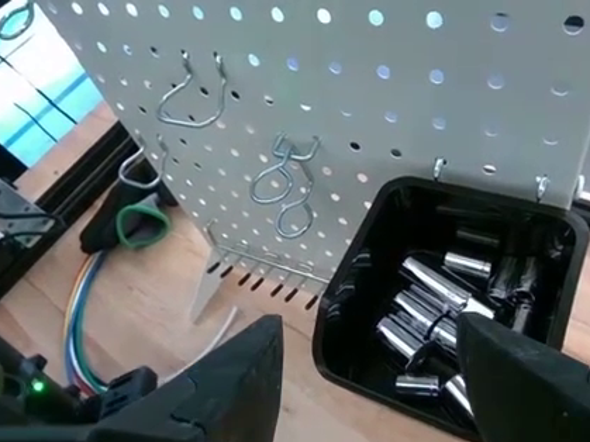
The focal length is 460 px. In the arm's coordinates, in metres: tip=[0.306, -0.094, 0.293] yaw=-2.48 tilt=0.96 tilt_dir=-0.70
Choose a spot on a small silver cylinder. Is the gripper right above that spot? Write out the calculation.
Small silver cylinder: at (414, 386)
Where the gripper would land: (425, 425)
Gap right in the image ≈ -0.005 m
Gap up in the image ≈ 0.023 m
Image right, in the arm's axes = (cos(yaw), sin(yaw)) = (cos(-2.48), sin(-2.48)) = (-0.789, -0.614)
Image up, in the arm's axes = (-sin(yaw), cos(yaw)) = (0.614, -0.789)
Move = gap right × image right + gap up × image up = -0.005 × (-0.789, -0.614) + 0.023 × (0.614, -0.789) = (0.018, -0.015) m
Goal = tip + move = (0.306, -0.094) + (0.018, -0.015) = (0.324, -0.109) m
Distance to move = √(0.018² + (-0.015)²) = 0.023 m
Lined up (within 0.02 m)? 0.023 ≥ 0.02, so no
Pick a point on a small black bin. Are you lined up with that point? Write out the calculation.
Small black bin: at (424, 209)
Where the gripper would land: (425, 425)
Gap right in the image ≈ 0.013 m
Gap up in the image ≈ 0.116 m
Image right, in the arm's axes = (cos(yaw), sin(yaw)) = (cos(-2.48), sin(-2.48)) = (-0.789, -0.614)
Image up, in the arm's axes = (-sin(yaw), cos(yaw)) = (0.614, -0.789)
Move = gap right × image right + gap up × image up = 0.013 × (-0.789, -0.614) + 0.116 × (0.614, -0.789) = (0.061, -0.100) m
Goal = tip + move = (0.306, -0.094) + (0.061, -0.100) = (0.367, -0.194) m
Distance to move = √(0.061² + (-0.100)²) = 0.117 m
Lined up (within 0.02 m)? 0.117 ≥ 0.02, so no
